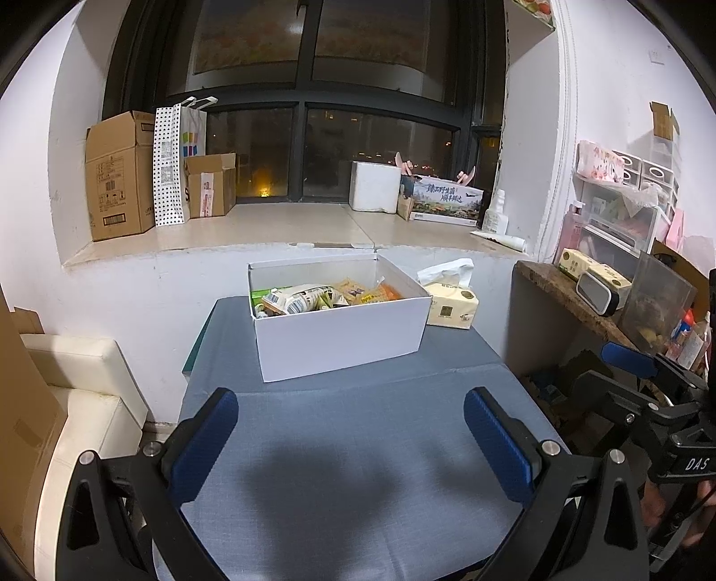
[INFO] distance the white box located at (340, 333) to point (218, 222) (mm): 583
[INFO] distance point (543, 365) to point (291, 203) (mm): 1368
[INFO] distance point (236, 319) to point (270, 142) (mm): 777
